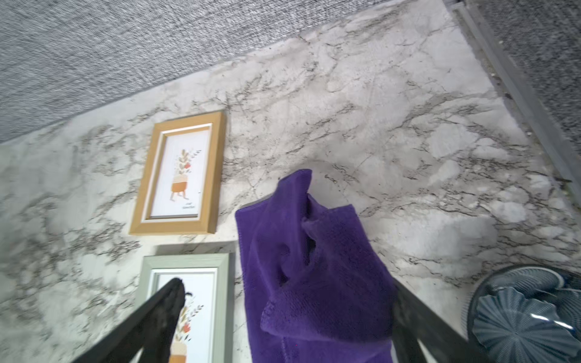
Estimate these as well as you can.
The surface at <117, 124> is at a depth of 434 millimeters.
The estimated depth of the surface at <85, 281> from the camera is 332 millimeters.
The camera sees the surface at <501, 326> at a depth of 188 millimeters.
